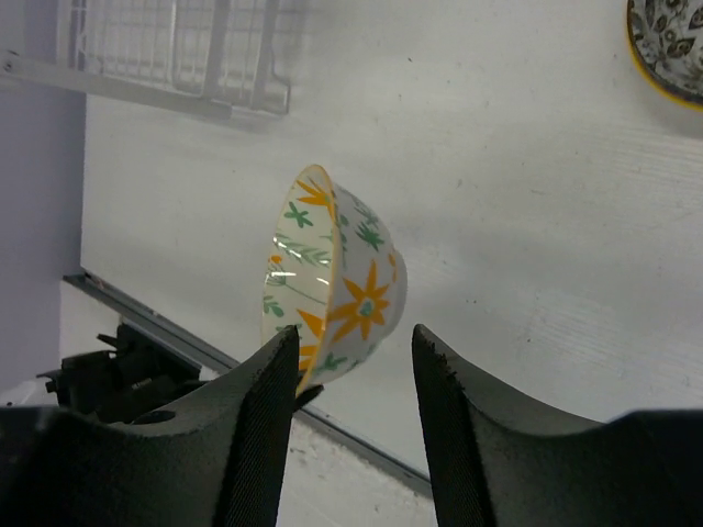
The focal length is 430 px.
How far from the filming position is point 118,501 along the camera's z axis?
0.045 meters

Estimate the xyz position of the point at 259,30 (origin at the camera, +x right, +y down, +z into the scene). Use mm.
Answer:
(-107, -256, 456)

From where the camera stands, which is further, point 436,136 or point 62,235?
point 62,235

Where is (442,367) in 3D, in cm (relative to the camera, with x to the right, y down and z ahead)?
(1.9, 2.3, 10.3)

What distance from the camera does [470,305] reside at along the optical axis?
364 millimetres

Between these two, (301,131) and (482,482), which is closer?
(482,482)

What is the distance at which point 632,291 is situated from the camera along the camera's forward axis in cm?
29.8

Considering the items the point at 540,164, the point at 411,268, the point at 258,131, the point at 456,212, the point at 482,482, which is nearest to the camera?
the point at 482,482

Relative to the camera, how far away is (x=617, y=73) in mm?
288

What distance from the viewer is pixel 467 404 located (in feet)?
0.264

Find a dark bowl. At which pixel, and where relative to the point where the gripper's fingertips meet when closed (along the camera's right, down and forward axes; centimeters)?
(670, 38), offset (17.0, -14.4, 8.3)

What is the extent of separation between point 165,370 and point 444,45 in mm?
536

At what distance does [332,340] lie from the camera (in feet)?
0.592

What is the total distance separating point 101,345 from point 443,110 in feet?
2.168

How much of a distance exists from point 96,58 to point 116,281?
1.110 feet

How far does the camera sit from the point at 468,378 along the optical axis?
0.313ft

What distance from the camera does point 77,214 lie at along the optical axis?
74.9 centimetres

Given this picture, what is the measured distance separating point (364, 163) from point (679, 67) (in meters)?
0.244
